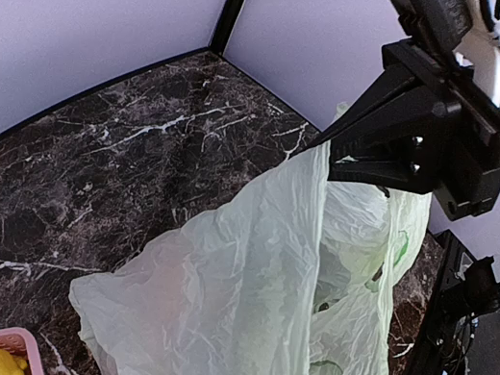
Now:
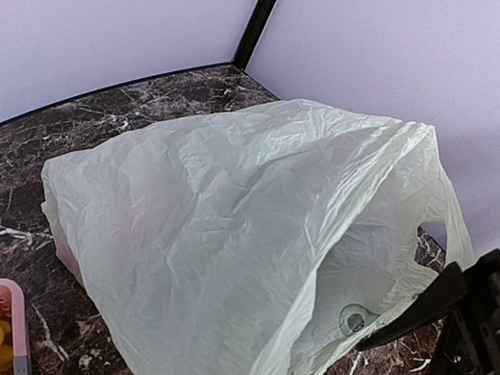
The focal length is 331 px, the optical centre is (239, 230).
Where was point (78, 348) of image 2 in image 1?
[89, 369]
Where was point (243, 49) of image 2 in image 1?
[220, 32]
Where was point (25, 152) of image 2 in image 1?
[10, 177]
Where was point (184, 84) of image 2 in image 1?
[161, 79]
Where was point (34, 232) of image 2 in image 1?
[31, 262]
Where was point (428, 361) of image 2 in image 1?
[411, 345]
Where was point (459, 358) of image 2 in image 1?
[441, 340]
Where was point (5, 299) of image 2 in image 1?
[18, 341]
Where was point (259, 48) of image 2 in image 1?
[236, 31]
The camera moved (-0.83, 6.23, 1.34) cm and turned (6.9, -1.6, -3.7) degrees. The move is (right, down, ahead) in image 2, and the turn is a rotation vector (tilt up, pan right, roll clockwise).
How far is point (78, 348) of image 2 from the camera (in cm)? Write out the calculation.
Same point in image 1: (89, 369)
Lens distortion: too large to triangulate
Depth ≈ 28.5 cm
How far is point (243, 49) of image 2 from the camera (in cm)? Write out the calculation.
Same point in image 1: (220, 32)
Lens distortion: too large to triangulate
Depth ≈ 75.4 cm
